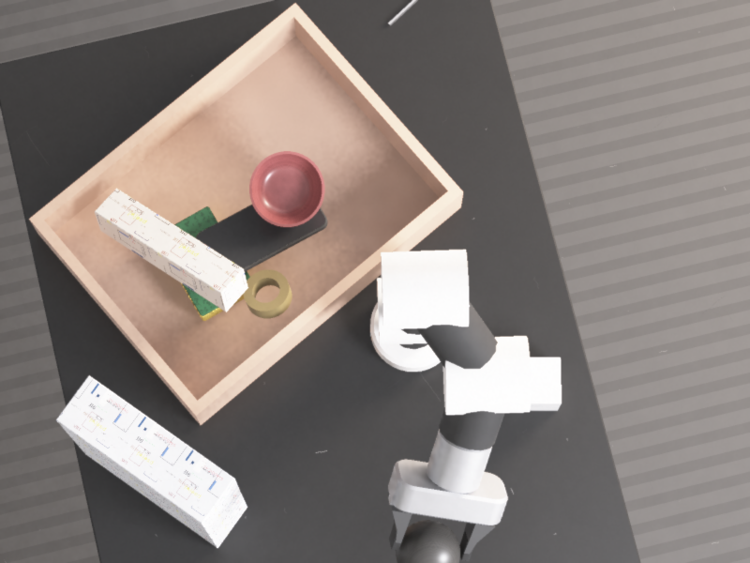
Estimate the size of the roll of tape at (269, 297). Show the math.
Physical span ≈ 5.6 cm
Opposite edges: (259, 272), (276, 316)
Span in pixels = √((276 − 259)² + (316 − 272)²) = 47 px
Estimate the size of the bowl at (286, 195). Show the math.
Physical span ≈ 8.6 cm
Opposite edges: (286, 151), (286, 226)
Span in pixels = 226 − 151 = 75 px
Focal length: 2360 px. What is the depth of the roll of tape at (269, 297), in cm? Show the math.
Distance from the camera = focal length × physical span ÷ span in pixels = 2360 × 5.6 ÷ 47 = 281.2 cm
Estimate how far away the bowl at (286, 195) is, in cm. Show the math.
Distance from the camera = focal length × physical span ÷ span in pixels = 2360 × 8.6 ÷ 75 = 270.6 cm
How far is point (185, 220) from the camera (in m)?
2.745
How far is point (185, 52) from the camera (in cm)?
282.8
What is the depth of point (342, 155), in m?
2.800
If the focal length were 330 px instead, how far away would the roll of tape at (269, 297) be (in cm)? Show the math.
Distance from the camera = focal length × physical span ÷ span in pixels = 330 × 5.6 ÷ 47 = 39.3 cm
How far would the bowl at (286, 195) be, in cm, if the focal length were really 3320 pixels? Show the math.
Distance from the camera = focal length × physical span ÷ span in pixels = 3320 × 8.6 ÷ 75 = 380.7 cm
